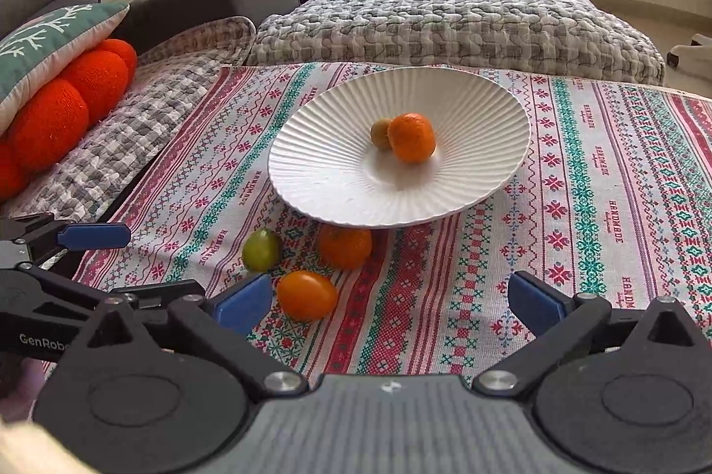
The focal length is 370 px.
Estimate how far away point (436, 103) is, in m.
0.34
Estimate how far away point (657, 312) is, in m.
0.07
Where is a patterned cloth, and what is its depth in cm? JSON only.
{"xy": [521, 14], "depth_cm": 40.7}
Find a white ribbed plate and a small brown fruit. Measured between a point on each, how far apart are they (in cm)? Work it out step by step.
White ribbed plate: pixel (325, 167), depth ≈ 30.2 cm
Small brown fruit: pixel (380, 138), depth ≈ 31.9 cm
Gap across the image ≈ 5.3 cm
Depth gap = 31.9 - 30.2 = 1.7 cm
Total distance = sqrt(gap across the image^2 + depth gap^2) = sqrt(5.3^2 + 1.7^2) = 5.6 cm
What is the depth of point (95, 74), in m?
0.38
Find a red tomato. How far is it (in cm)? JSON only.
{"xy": [306, 296], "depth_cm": 20.9}
